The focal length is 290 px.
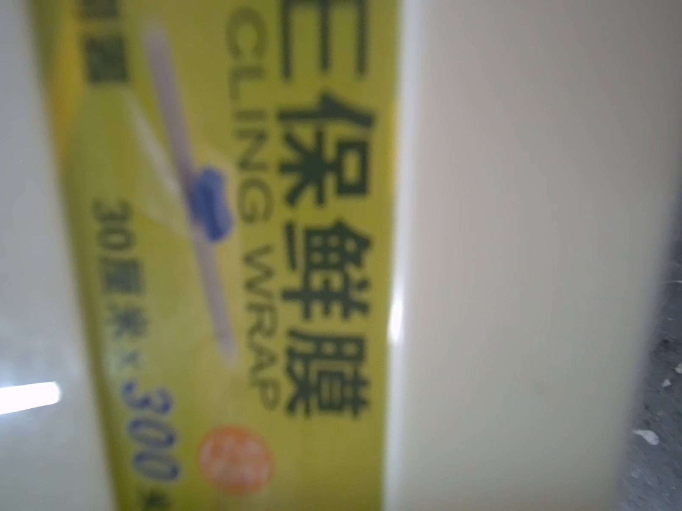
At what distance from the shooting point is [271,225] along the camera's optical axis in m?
0.046

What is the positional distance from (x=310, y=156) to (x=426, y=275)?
25mm

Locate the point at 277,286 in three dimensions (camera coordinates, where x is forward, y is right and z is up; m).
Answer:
(0.048, -0.011, -0.005)

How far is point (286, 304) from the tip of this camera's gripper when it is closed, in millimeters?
64

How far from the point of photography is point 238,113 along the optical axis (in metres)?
0.042

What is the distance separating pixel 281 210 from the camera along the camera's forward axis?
0.149ft

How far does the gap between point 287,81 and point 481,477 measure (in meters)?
0.073

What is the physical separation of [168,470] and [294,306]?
1.60 inches

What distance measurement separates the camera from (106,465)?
0.177 ft

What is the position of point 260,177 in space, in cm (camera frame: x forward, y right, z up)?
(4.4, -1.3, 1.1)

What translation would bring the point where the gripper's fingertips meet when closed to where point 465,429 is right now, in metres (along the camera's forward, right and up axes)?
(-0.042, 0.026, 0.021)

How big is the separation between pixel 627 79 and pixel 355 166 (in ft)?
0.131

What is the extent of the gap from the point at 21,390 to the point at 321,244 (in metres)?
0.063

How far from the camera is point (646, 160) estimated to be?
4.5 cm

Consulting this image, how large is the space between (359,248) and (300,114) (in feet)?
0.068

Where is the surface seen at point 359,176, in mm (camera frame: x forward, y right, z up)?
(44, 3, 11)

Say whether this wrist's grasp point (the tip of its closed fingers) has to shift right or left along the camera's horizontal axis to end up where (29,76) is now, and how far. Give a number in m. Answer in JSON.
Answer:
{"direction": "left", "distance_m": 0.044}

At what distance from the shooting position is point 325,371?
51 mm

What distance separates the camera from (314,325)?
49 mm

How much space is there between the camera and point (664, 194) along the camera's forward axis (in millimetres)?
46

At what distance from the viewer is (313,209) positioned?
0.045m
